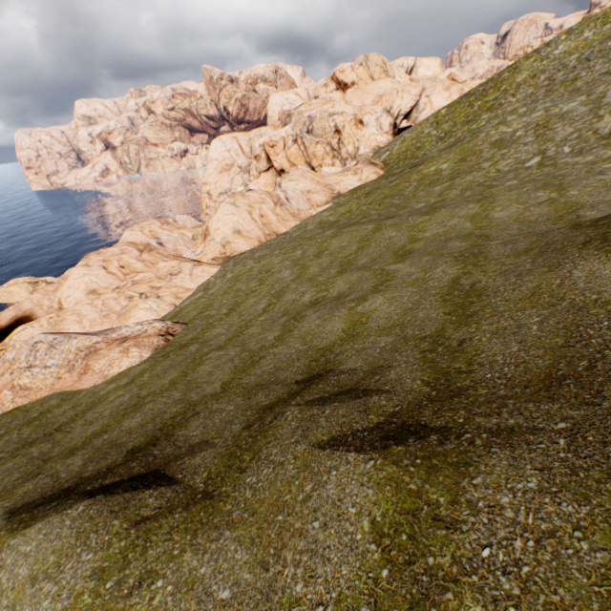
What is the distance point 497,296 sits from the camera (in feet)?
24.7

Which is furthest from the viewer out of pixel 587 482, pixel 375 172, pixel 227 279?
pixel 375 172

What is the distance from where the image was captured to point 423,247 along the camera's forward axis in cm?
1467

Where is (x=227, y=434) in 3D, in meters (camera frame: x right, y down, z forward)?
(-1.71, 2.84, 6.71)

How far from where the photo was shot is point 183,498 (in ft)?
16.5

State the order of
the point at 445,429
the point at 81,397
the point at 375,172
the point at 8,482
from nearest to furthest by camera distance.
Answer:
the point at 445,429 < the point at 8,482 < the point at 81,397 < the point at 375,172

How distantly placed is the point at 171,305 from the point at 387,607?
2399cm

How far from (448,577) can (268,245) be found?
2868 centimetres

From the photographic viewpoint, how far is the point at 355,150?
2687 inches

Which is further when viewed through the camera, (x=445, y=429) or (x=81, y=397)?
(x=81, y=397)

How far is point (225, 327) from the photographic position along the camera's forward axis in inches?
632

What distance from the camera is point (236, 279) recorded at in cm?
2319

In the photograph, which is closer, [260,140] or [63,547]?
[63,547]

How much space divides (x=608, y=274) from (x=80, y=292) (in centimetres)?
3459

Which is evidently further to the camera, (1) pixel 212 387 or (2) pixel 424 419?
(1) pixel 212 387

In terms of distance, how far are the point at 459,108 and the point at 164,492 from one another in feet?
225

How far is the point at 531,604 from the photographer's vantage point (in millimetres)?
2320

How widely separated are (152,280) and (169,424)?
800 inches

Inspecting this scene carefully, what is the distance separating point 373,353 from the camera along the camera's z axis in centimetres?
802

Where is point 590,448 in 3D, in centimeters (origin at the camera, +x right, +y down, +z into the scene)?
(303, 152, 324)

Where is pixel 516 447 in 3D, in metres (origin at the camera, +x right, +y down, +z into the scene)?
(2.47, 1.67, 3.59)

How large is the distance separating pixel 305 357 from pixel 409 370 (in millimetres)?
3811

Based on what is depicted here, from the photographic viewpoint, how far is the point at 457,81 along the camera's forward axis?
75438 mm
